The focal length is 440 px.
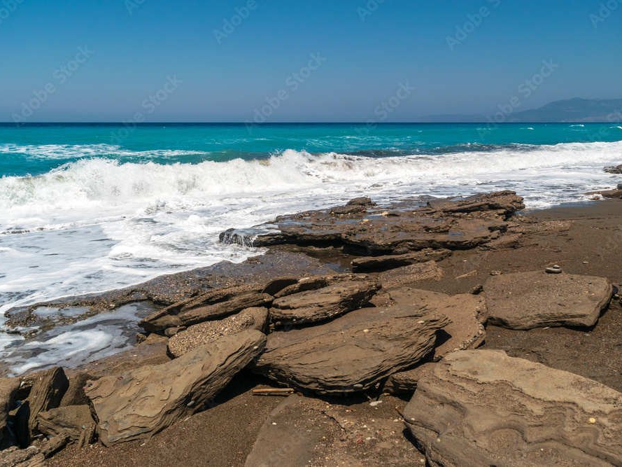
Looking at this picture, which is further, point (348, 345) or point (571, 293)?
point (571, 293)

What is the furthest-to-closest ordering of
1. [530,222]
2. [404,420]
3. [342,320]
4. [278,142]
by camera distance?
[278,142]
[530,222]
[342,320]
[404,420]

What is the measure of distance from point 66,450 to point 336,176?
19254 mm

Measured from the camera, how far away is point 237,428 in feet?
10.5

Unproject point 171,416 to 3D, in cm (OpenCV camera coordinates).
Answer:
(-102, 134, 322)

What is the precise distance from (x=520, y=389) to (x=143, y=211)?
39.6 ft

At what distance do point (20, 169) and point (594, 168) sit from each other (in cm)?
2694

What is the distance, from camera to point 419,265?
6.45 m

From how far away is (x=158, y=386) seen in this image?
336 centimetres

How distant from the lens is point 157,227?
415 inches

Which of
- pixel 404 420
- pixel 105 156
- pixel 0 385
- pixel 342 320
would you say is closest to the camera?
pixel 404 420

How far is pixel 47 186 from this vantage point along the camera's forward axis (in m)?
15.1

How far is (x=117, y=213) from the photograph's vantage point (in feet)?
43.0

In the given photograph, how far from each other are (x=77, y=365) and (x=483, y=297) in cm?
426

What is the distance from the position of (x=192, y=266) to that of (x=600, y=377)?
19.7 feet

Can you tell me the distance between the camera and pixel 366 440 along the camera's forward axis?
112 inches

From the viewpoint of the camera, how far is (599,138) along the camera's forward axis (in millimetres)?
47353

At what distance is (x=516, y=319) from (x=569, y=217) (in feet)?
22.2

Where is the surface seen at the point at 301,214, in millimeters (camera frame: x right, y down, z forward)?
(-229, -457, 10529)

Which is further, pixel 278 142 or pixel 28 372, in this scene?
pixel 278 142

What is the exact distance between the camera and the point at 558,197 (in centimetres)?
1262

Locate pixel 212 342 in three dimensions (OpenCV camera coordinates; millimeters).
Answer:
(-867, 957, 3871)

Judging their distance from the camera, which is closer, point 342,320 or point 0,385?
point 0,385
